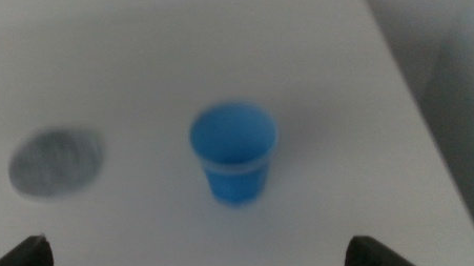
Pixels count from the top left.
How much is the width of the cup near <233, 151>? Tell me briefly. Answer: Maybe 6.4 centimetres.
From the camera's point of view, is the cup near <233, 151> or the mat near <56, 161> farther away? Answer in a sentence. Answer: The more distant is the mat.
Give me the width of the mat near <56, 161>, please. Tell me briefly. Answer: 9.6 centimetres, roughly.
